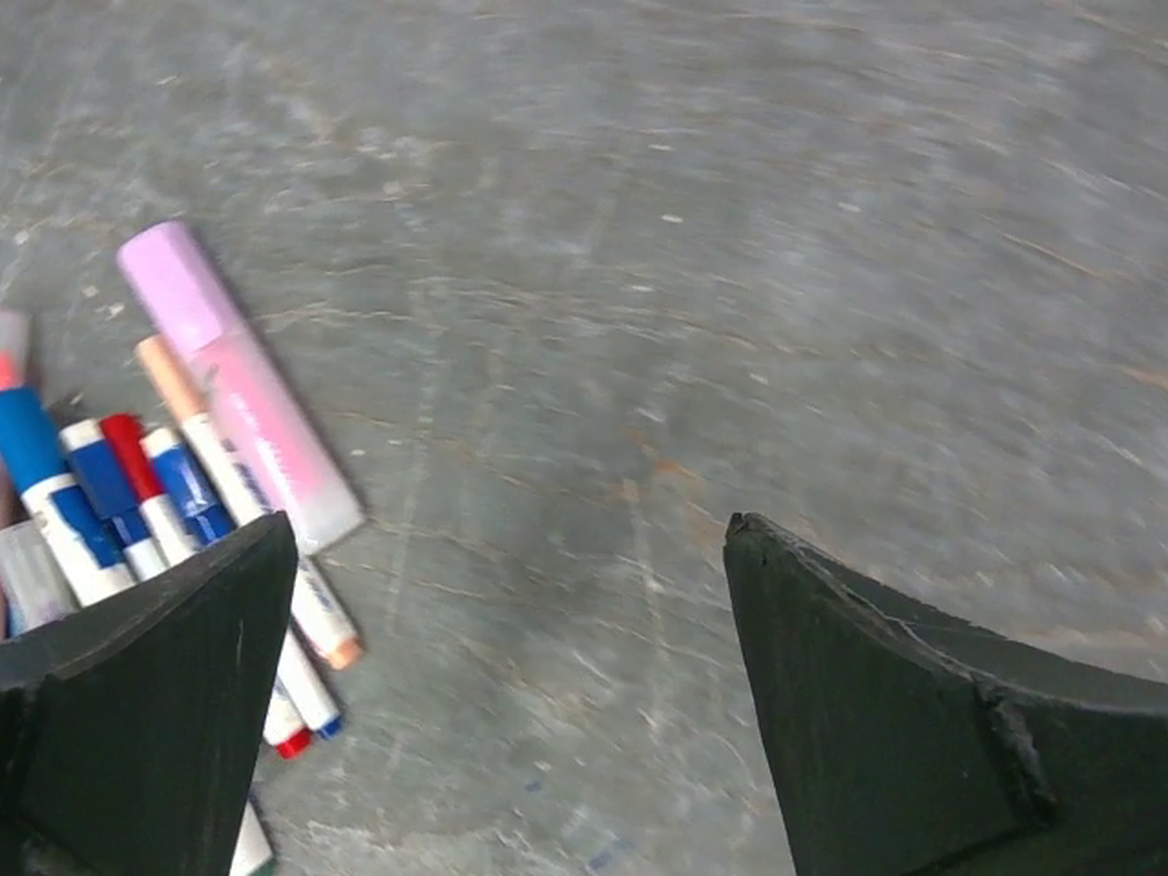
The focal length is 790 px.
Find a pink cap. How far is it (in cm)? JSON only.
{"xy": [165, 265], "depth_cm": 24.7}
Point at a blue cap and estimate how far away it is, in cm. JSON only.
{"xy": [24, 437], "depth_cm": 23.3}
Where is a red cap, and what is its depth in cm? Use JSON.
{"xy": [121, 427], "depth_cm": 24.8}
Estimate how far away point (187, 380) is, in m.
0.252
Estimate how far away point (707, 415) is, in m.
0.269
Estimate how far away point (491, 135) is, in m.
0.273
